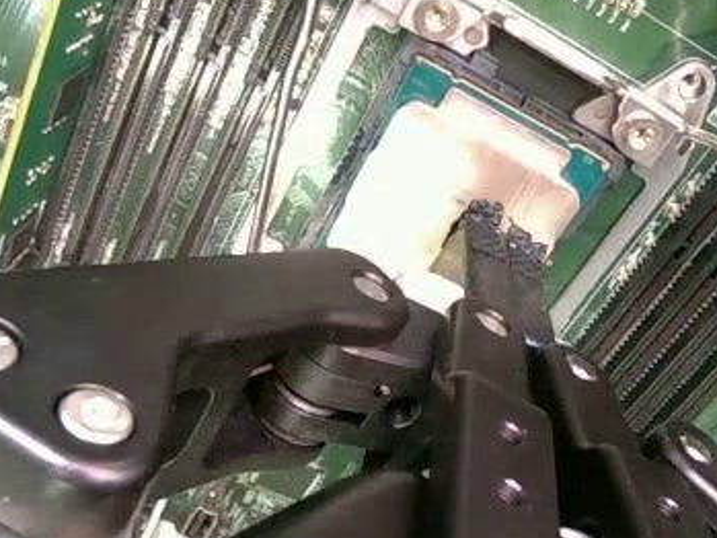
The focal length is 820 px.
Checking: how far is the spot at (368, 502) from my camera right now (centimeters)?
8
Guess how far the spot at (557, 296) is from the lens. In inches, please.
7
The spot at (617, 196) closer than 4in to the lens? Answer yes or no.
no
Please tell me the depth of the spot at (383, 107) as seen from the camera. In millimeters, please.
166
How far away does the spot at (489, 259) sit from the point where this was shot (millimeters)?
148
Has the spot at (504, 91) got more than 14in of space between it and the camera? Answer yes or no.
no
